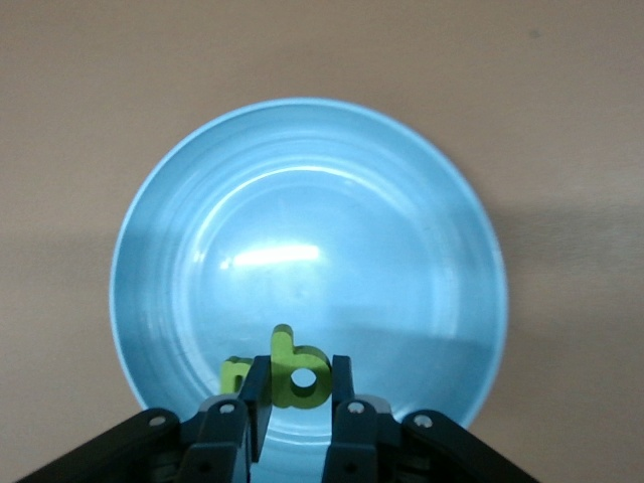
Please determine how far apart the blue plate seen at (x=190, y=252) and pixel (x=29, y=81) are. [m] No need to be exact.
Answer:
0.16
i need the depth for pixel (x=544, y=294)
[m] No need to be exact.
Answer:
0.20
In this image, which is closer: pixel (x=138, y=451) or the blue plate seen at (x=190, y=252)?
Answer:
pixel (x=138, y=451)
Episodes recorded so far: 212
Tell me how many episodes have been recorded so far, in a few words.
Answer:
212 episodes
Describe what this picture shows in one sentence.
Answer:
A black gripper holds a small green object with a round hole over a shiny light blue plate on a tan surface.
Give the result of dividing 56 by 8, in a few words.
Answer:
It is 7
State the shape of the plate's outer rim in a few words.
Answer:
Round, like a circle
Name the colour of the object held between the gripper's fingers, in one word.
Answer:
Green
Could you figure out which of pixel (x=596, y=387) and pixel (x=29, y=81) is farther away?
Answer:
pixel (x=29, y=81)
